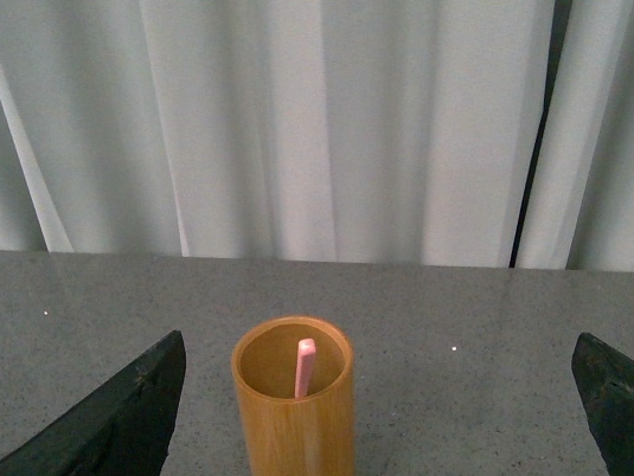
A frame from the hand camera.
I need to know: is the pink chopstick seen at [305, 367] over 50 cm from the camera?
no
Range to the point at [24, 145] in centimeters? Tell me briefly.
About 59.4 cm from the camera.
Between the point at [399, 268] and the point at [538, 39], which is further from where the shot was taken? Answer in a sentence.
The point at [399, 268] is more distant.
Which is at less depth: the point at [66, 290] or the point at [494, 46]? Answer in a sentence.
The point at [494, 46] sits closer.
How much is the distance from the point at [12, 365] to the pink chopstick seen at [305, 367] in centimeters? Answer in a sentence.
They're about 41.3 cm apart.
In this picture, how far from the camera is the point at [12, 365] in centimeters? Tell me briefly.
Approximately 49.7 cm.
